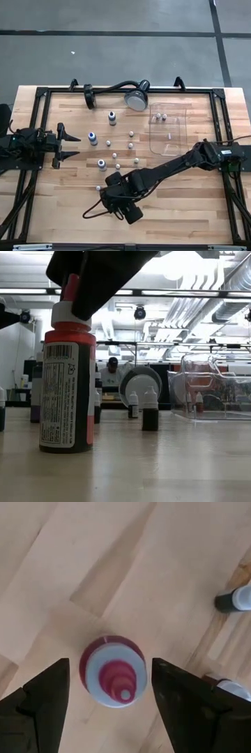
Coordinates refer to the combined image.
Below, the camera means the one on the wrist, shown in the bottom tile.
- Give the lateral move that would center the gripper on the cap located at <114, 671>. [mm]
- 2 mm left, more or less.
